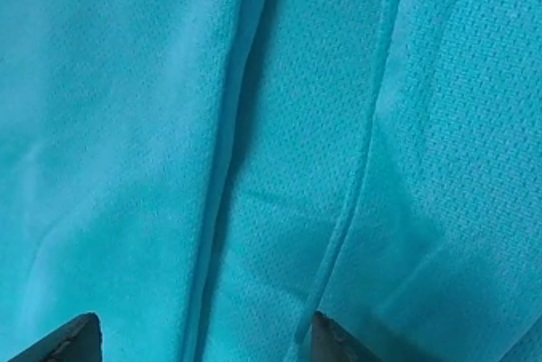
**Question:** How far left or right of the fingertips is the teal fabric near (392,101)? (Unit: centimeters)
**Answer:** right 3.7 centimetres

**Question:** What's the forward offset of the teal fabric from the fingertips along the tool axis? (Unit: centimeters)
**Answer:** roughly 1.7 centimetres

